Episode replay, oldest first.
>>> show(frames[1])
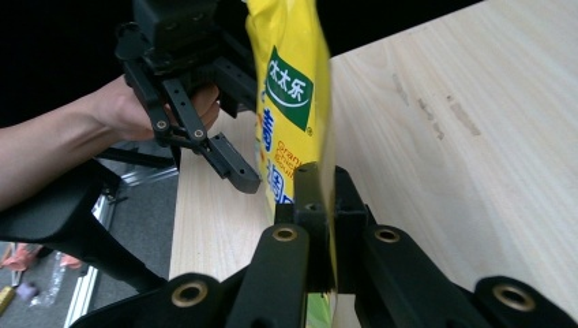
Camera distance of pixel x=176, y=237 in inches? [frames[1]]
11.4 inches

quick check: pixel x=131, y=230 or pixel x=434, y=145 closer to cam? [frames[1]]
Pixel x=434, y=145

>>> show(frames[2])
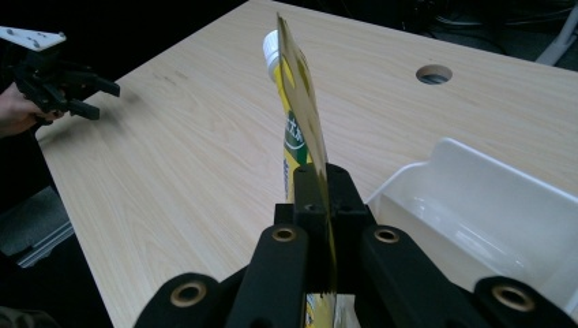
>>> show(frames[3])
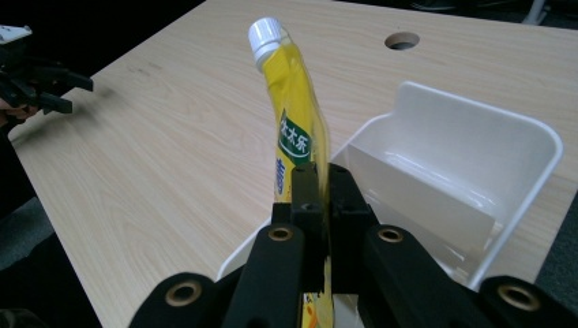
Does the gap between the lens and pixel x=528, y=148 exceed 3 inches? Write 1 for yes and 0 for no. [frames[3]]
1

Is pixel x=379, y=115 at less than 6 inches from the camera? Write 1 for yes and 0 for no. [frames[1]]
0

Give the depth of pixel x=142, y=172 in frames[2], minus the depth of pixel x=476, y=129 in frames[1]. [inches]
7.9 inches

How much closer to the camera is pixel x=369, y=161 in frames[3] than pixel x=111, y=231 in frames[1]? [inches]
38.3 inches

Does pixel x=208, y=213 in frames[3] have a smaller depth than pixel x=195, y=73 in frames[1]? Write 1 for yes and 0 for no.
0

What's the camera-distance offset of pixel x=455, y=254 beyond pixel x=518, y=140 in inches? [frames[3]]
1.3 inches

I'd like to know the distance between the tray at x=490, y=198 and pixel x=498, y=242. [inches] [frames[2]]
2.0 inches

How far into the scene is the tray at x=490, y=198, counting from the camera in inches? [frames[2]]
9.6 inches

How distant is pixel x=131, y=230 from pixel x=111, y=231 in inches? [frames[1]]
4.4 inches

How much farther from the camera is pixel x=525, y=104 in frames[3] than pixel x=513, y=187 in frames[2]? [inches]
3.8 inches

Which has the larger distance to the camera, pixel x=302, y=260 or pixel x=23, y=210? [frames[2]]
Pixel x=23, y=210

